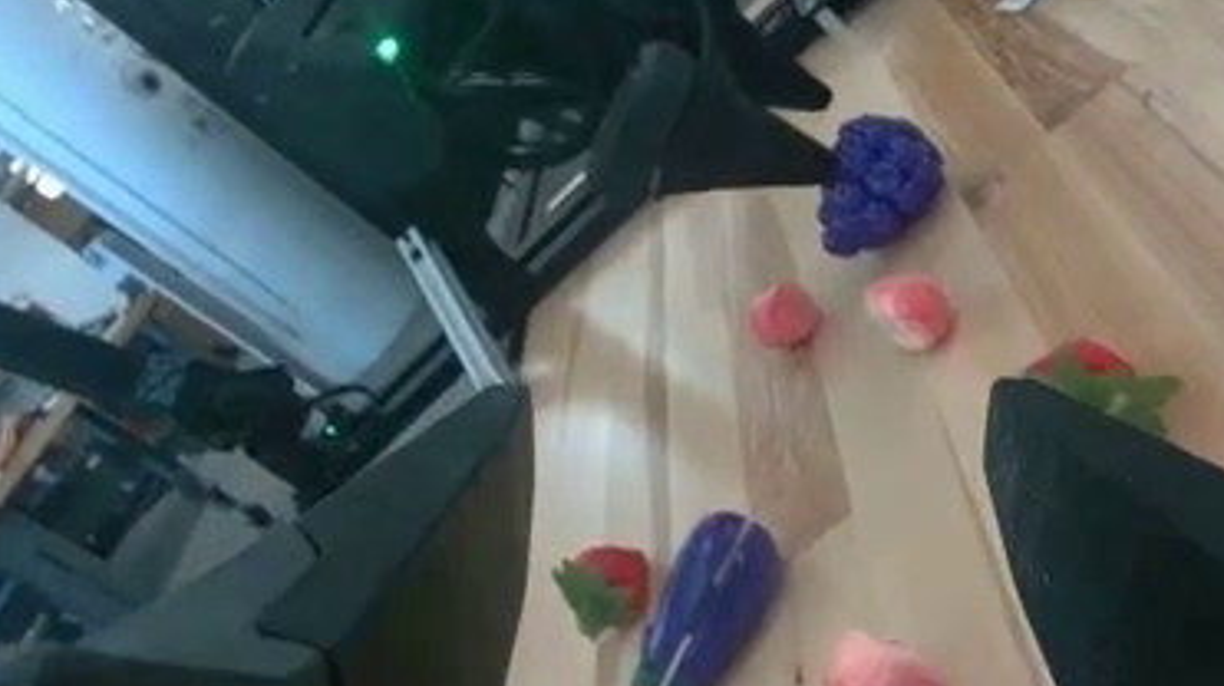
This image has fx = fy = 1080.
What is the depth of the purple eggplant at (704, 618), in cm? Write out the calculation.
Real size ≈ 3.4 cm
Endpoints: (660, 599), (751, 638)
Apparent size = √((751 − 660)² + (638 − 599)²) = 99 px
Distance = focal length × real size / apparent size = 1080 × 3.4 / 99 = 37.1 cm
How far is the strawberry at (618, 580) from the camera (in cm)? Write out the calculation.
Real size ≈ 3.6 cm
Endpoints: (568, 606), (647, 566)
Apparent size = √((647 − 568)² + (606 − 566)²) = 89 px
Distance = focal length × real size / apparent size = 1080 × 3.6 / 89 = 43.7 cm
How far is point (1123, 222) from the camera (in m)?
0.370
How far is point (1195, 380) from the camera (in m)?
0.303
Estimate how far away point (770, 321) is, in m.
0.477
